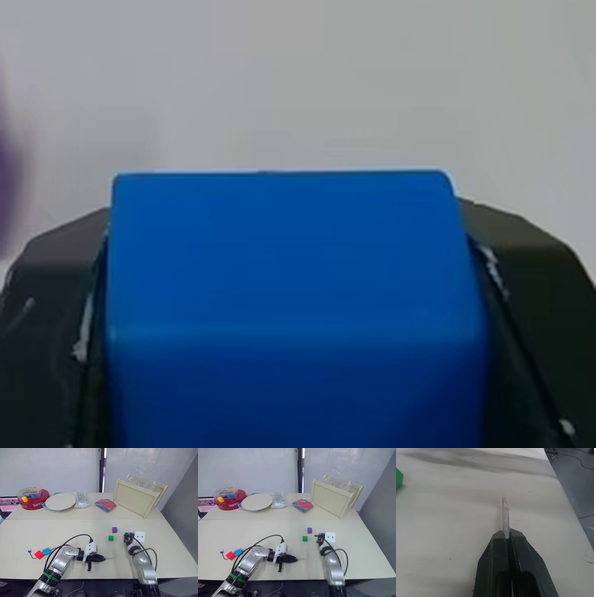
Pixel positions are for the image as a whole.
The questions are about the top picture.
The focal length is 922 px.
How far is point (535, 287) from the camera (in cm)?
7.0
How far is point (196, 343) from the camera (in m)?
0.068
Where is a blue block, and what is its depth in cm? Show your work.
Location: (285, 334)
Edges: (106, 348), (487, 341)
Span in the image = √((487 − 106)² + (348 − 341)²) = 381 px
Physical span ≈ 2.8 cm
Distance from the camera = focal length × physical span / span in the image = 922 × 2.8 / 381 = 6.8 cm
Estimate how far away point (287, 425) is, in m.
0.071
